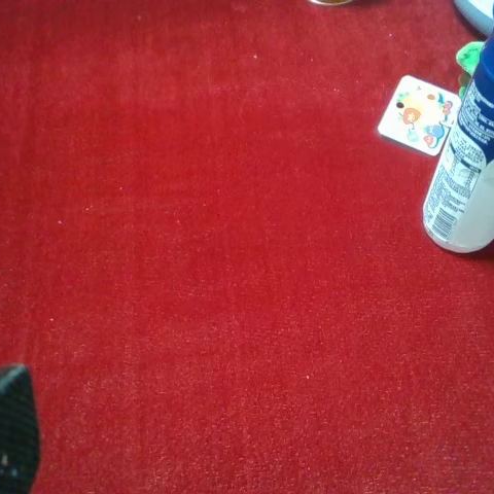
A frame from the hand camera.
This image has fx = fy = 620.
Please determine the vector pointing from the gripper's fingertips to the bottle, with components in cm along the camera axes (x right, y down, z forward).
(11.0, -9.0, 20.0)
